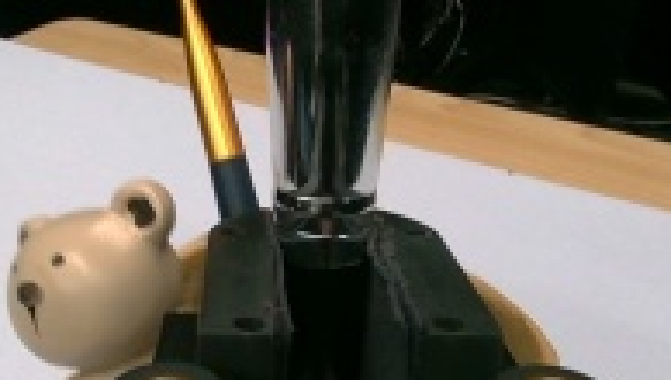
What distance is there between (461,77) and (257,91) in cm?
159.6

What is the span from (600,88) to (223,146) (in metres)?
1.667

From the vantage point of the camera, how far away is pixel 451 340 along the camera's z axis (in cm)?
7.3

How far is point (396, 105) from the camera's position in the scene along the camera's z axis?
1.390ft

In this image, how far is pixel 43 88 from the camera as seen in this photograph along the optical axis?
41.6 centimetres

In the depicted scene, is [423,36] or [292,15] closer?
[292,15]

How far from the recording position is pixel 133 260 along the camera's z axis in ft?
0.343

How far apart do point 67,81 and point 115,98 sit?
0.041 m

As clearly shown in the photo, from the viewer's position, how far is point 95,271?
10.2 centimetres

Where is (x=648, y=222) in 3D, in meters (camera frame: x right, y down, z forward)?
(0.114, 0.013, 0.290)

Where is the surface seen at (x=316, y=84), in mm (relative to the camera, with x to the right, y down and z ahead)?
(-2, -12, 87)

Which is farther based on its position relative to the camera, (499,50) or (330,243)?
(499,50)

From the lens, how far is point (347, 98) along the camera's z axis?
0.287 feet

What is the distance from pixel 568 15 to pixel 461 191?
4.895 feet

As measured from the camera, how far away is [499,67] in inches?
77.38

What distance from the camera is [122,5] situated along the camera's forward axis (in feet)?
4.721

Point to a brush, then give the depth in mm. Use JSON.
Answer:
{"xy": [209, 95], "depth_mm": 137}

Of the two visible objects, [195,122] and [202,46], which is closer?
[202,46]
